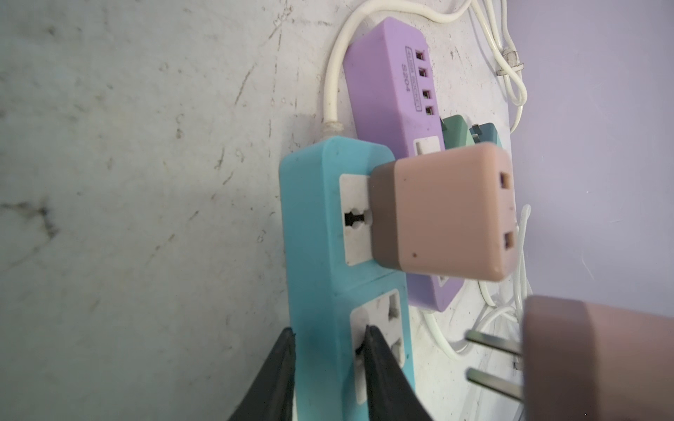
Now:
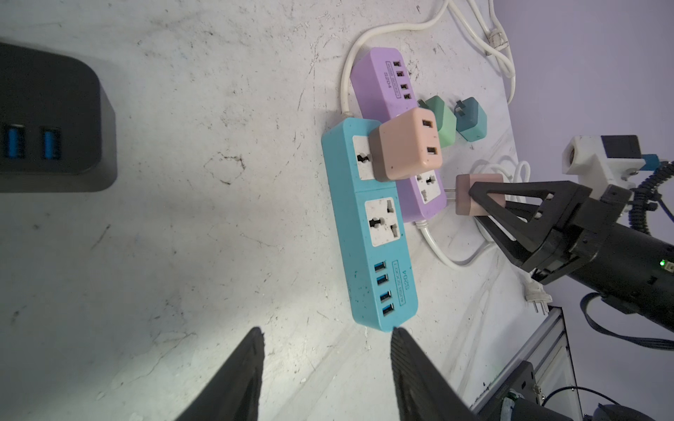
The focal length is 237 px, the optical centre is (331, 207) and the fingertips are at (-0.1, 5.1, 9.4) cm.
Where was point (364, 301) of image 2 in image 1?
out of view
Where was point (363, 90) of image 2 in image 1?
[363, 87]
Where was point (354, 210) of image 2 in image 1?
[329, 333]
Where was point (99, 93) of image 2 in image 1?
out of view
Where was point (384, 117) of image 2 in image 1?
[397, 140]
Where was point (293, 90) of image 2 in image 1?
[231, 63]
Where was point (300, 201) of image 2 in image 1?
[217, 298]
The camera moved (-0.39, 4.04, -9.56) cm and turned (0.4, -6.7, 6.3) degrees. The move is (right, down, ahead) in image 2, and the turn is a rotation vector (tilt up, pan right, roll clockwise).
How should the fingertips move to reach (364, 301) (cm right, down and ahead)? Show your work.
Same point in image 1: out of view, so can't triangulate
Depth ≈ 18.6 cm
Right of the camera ≈ 2.6 cm
Down from the camera ≈ 6.9 cm
Offset = (right, down, depth) − fingertips = (2.6, 6.9, 18.6) − (-0.1, 5.1, 9.4) = (2.7, 1.8, 9.2) cm
Is that point where the fingertips would close? no
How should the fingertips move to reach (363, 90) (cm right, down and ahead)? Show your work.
Same point in image 1: (363, 87)
Lens distortion: small, but non-square pixels can throw off triangulation
Depth ≈ 23.0 cm
Right of the camera ≈ 3.1 cm
Down from the camera ≈ -10.6 cm
Offset = (right, down, depth) − fingertips = (3.1, -10.6, 23.0) − (-0.1, 5.1, 9.4) = (3.2, -15.7, 13.6) cm
Is that point where the fingertips would close? no
